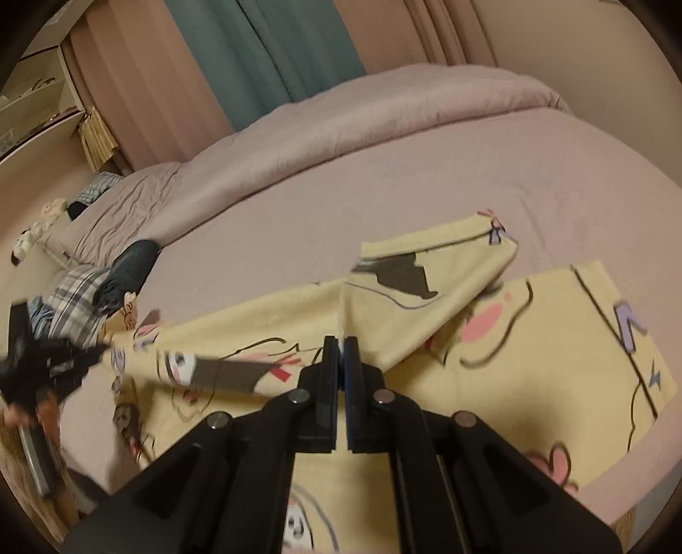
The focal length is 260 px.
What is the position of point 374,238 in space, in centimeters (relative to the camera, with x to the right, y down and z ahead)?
(3.5, -4.5, 29.4)

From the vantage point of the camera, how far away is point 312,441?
0.069 m

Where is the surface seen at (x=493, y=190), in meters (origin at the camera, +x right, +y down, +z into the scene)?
(0.184, -0.108, 0.269)

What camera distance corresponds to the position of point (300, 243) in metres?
0.350

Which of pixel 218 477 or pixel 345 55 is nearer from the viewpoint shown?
pixel 218 477

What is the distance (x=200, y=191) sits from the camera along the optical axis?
0.602 m

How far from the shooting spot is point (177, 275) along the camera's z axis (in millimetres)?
478

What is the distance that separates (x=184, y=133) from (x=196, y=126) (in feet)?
0.307

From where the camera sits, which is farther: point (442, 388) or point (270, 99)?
point (270, 99)

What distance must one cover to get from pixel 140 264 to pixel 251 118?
96.5 cm

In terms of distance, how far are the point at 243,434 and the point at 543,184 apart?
1.218 feet

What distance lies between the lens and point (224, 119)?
3.644 feet

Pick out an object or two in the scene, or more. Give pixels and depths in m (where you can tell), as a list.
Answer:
- folded duvet [341, 119]: 0.507 m
- teal curtain [264, 56]
- pink bed [384, 179]: 0.384 m
- dark rolled garment [132, 264]: 0.534 m

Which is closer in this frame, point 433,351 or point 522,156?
point 433,351

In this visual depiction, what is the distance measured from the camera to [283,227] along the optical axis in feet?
1.334

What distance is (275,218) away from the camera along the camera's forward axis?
0.443m

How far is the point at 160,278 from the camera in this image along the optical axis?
1.713ft

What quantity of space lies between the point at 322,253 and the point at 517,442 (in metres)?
0.277
